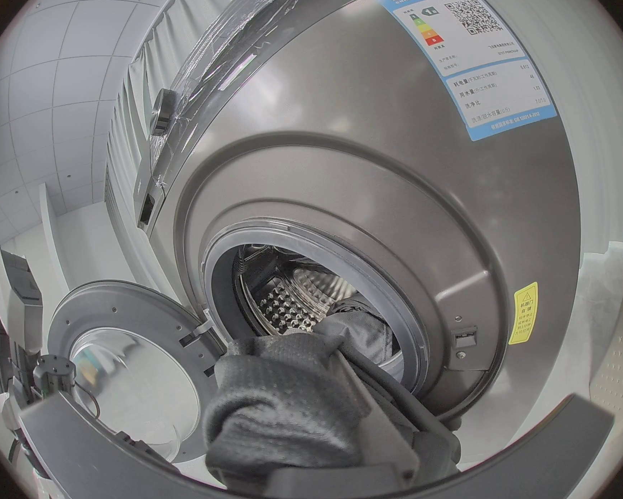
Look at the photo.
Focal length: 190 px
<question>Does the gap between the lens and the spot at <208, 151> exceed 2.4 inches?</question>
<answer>Yes.</answer>
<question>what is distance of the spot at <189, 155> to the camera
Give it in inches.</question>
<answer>6.4 inches.</answer>
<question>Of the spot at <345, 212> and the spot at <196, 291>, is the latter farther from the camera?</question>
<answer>Yes.</answer>
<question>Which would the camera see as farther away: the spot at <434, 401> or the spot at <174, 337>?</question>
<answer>The spot at <174, 337>.</answer>
